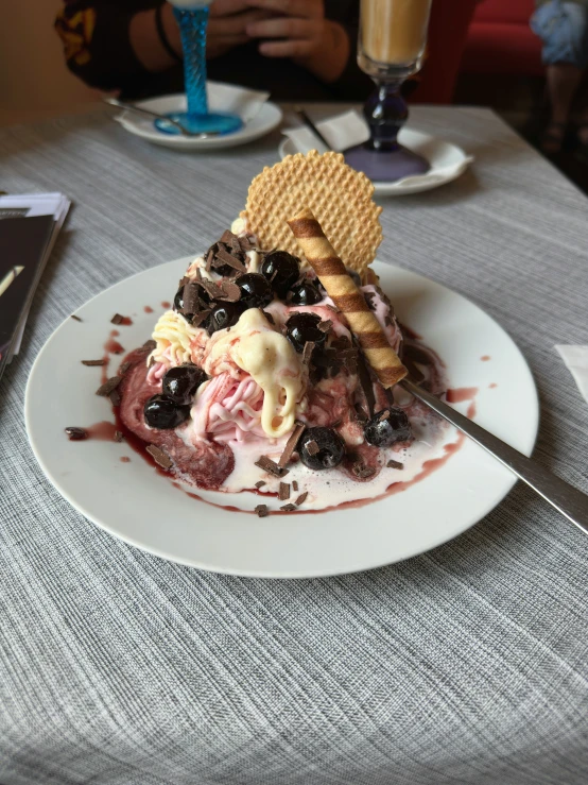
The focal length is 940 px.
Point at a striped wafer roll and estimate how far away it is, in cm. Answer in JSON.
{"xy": [347, 299], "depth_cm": 47.4}
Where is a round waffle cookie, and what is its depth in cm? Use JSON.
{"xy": [324, 202], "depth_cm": 52.4}
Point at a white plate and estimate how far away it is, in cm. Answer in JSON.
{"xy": [280, 535], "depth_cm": 39.9}
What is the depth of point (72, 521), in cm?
43.6
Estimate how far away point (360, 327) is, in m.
0.471
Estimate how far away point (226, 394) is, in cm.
45.2
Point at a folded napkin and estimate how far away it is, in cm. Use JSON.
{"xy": [332, 133], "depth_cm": 78.2}
